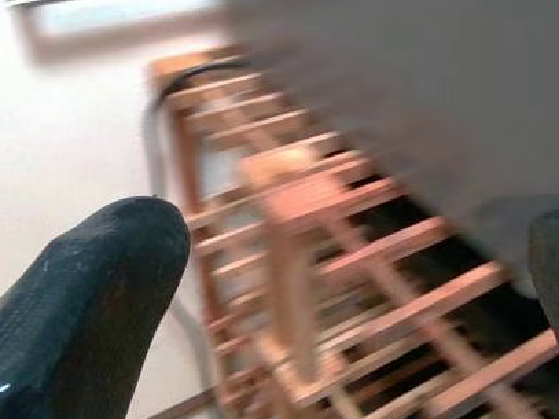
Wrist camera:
- How much more distant than the spot at pixel (552,276) is the spot at pixel (543,357), in millimeters?
- 173 mm.
- How far does the camera sit from the spot at pixel (15,22), in millimeters?
- 472 mm.
- What's the z-distance of the spot at pixel (276,154) from the camera, in millimeters?
- 399 mm.
- I need to know if the spot at pixel (78,44) is closer than 300 mm to the camera. Write 1 for yes and 0 for no.
- 0
- How far away does the spot at pixel (98,357) sit from the point where this was shot, in millimeters?
- 71 mm.
- What's the depth of the spot at pixel (155,264) in this frame, in millimeters?
- 89 mm.
